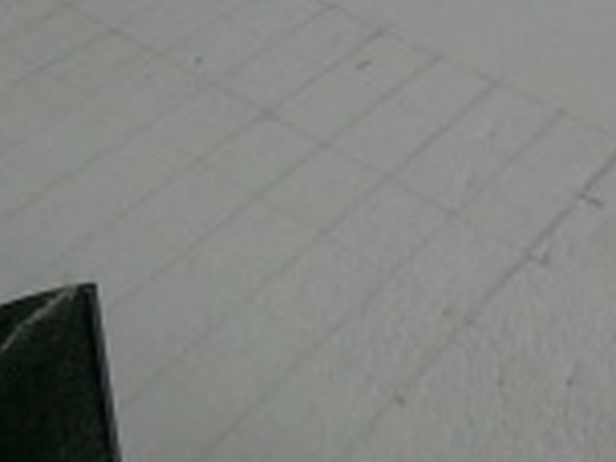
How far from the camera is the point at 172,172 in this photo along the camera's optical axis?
0.214 meters

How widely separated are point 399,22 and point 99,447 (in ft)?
0.620

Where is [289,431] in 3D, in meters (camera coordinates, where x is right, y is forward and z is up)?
(-0.003, 0.163, -0.037)

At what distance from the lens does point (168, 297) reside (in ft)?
0.614

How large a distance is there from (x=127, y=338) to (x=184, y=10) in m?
0.119

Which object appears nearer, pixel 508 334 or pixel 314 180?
pixel 508 334

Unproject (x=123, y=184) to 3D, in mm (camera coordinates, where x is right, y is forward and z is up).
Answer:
(-42, 212, 10)

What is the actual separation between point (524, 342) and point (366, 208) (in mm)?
50

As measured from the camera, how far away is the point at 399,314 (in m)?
0.180

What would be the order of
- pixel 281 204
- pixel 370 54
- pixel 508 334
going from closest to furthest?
pixel 508 334, pixel 281 204, pixel 370 54

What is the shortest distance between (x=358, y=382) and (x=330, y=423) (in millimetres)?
10

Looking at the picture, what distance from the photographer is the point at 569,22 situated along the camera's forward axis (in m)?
0.252

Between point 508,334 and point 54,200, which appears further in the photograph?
point 54,200

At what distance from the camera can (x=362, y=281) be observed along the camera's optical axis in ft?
0.614

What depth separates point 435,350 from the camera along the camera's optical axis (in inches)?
6.81

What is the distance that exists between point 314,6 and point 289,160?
6.8 centimetres

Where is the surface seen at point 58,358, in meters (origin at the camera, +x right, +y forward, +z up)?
(-0.023, 0.084, -0.012)

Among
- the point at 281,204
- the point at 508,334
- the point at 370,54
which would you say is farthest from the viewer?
the point at 370,54

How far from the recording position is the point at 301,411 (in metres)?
0.166

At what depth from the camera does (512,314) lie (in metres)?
0.178

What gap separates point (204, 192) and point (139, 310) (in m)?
0.036

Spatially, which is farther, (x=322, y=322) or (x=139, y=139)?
(x=139, y=139)

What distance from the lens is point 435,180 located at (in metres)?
0.208
